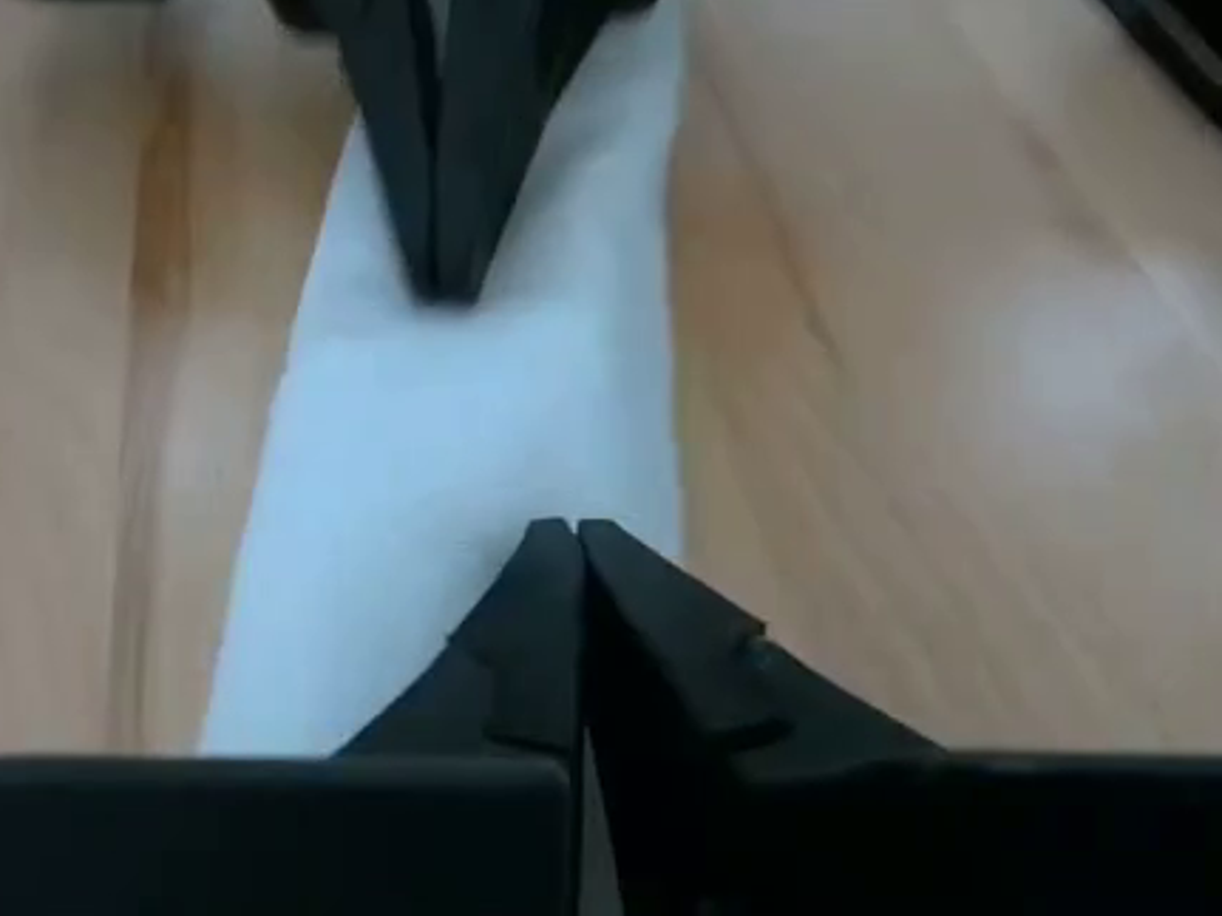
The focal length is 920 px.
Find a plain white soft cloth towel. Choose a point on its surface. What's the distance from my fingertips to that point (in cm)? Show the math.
Where the fingertips would meet: at (572, 579), depth ≈ 11.0 cm
Plain white soft cloth towel: at (469, 421), depth ≈ 13.2 cm
Ahead = object depth - fingertip depth = 13.2 - 11.0 = 2.2 cm
Right of the fingertips ≈ -1.3 cm
Down from the fingertips ≈ -1.9 cm
Distance = sqrt(ahead^2 + right^2 + down^2) = sqrt(2.2^2 + (-1.3)^2 + (-1.9)^2) = 3.2 cm
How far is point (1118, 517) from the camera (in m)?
0.155
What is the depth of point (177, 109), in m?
0.196
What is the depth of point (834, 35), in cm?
23.2
